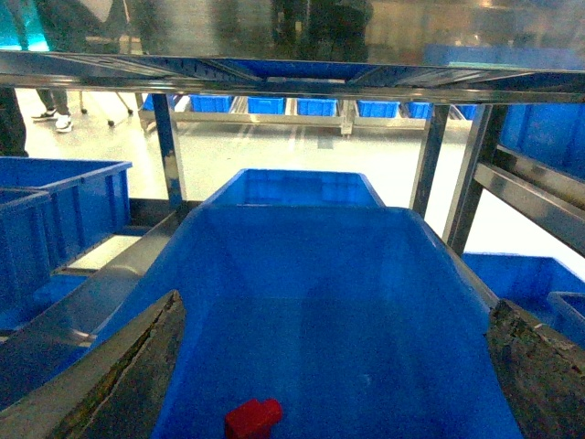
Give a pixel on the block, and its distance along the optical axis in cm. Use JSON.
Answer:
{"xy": [253, 418], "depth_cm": 37.5}

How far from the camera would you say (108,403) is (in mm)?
69

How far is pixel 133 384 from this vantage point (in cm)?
7.8

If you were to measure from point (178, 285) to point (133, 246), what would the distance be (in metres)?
0.37

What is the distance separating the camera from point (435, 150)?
0.92 m

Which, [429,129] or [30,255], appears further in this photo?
[429,129]

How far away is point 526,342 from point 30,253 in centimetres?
75.0

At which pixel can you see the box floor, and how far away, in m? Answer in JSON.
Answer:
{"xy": [366, 303], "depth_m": 0.597}

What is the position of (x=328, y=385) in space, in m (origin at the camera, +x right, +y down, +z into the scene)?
(0.038, 0.195, 0.456)

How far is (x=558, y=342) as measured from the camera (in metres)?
0.08

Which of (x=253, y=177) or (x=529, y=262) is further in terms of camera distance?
(x=529, y=262)

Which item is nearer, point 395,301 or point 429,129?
point 395,301

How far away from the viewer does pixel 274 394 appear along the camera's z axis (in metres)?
0.44

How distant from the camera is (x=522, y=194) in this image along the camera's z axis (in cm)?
70.0

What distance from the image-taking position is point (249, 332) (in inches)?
21.07

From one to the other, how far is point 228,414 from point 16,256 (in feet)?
1.52

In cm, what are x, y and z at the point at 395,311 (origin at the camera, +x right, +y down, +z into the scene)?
(15.3, 13.0, 57.5)

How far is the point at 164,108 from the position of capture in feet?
2.89

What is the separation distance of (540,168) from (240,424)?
0.69 meters
